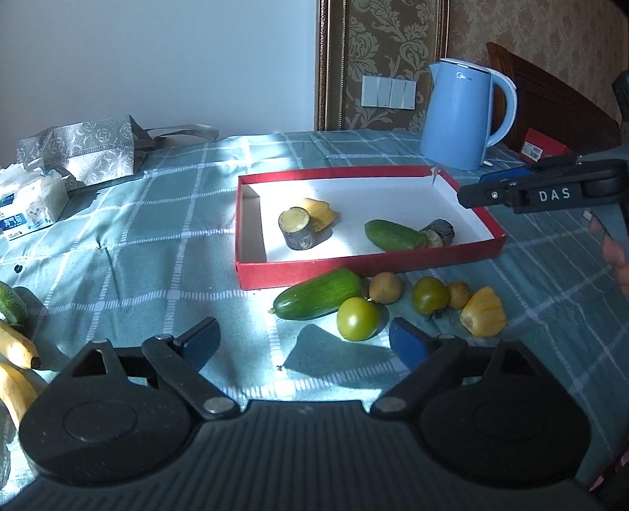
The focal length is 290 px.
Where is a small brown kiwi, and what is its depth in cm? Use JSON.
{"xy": [386, 288], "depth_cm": 25.1}
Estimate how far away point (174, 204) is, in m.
0.40
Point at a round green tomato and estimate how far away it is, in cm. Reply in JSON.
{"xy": [358, 318], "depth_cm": 21.7}
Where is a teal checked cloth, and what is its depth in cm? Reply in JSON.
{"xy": [157, 256], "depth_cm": 30.2}
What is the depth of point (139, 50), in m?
0.53
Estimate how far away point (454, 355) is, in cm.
7.9
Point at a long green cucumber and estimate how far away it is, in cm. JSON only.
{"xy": [319, 295], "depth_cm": 23.5}
